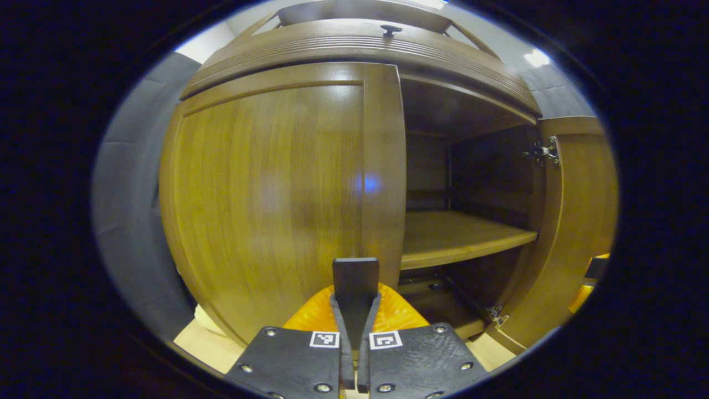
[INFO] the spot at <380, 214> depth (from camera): 15.1 centimetres
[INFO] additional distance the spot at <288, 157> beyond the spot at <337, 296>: 3.8 centimetres
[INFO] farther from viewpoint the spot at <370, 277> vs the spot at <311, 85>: the spot at <311, 85>
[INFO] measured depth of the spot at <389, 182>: 14.9 centimetres
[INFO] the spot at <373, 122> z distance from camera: 14.5 centimetres
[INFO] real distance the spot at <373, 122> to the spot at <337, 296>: 16.5 centimetres
